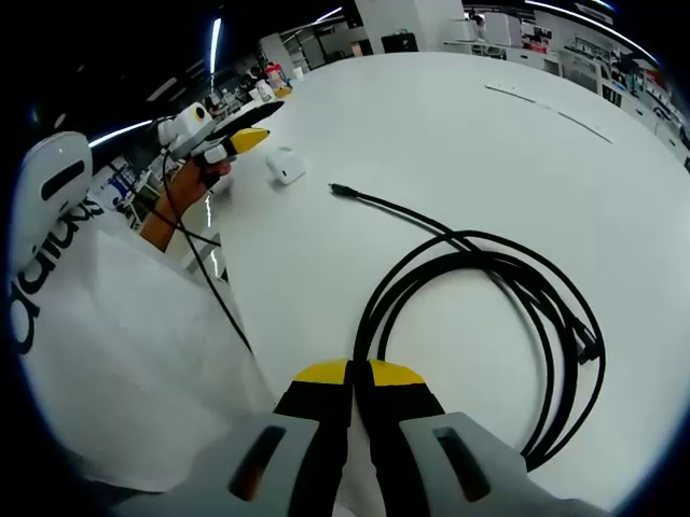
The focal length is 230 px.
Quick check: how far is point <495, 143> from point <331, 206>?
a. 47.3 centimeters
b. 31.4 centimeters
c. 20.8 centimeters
c. 20.8 centimeters
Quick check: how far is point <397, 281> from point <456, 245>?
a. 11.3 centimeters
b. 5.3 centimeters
b. 5.3 centimeters
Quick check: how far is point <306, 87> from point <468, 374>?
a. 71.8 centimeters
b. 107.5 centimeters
b. 107.5 centimeters
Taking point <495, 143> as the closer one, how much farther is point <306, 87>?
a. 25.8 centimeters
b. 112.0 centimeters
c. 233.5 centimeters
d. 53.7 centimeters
d. 53.7 centimeters
